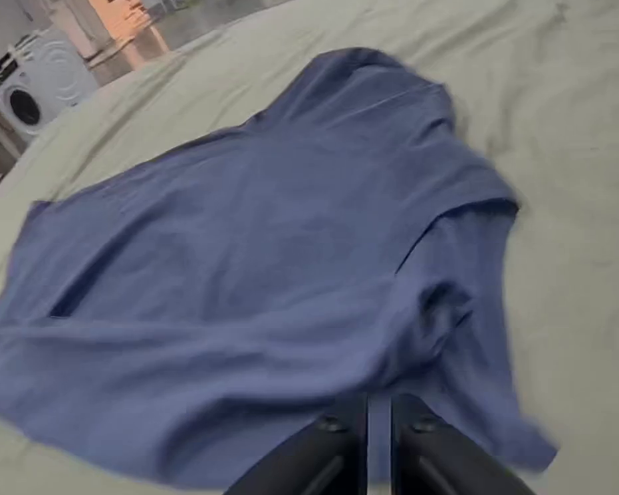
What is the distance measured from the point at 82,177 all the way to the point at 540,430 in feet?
2.275

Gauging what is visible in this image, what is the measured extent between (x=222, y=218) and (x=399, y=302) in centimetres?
18.1

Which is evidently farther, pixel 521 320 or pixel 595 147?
pixel 595 147

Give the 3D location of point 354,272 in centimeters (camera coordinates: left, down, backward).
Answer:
(-2.8, 1.6, -24.0)

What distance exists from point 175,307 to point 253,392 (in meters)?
0.109

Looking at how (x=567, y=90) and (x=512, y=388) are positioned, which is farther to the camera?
(x=567, y=90)

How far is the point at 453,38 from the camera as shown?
408 mm

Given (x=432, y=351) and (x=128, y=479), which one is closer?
(x=432, y=351)

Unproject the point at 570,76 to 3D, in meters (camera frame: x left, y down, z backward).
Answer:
(-0.250, -0.172, -0.286)

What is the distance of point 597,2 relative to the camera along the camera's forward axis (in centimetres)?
36.9

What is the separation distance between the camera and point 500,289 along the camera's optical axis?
19.8 centimetres

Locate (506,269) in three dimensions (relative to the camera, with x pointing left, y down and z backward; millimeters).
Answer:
(-118, 13, -205)

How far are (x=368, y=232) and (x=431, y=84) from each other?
0.175m

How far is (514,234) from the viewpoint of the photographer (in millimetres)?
217

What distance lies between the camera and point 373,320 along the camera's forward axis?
21.1 centimetres

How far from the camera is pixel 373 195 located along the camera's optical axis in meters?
0.272

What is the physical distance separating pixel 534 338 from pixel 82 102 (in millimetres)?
1380

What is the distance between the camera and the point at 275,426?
0.204 m

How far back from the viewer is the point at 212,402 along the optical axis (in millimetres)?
217

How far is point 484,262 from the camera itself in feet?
0.682

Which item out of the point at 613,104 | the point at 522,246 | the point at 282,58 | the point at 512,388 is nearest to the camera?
the point at 512,388

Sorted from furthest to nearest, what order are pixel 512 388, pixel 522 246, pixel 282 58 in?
pixel 282 58, pixel 522 246, pixel 512 388

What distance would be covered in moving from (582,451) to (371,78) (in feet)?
1.176
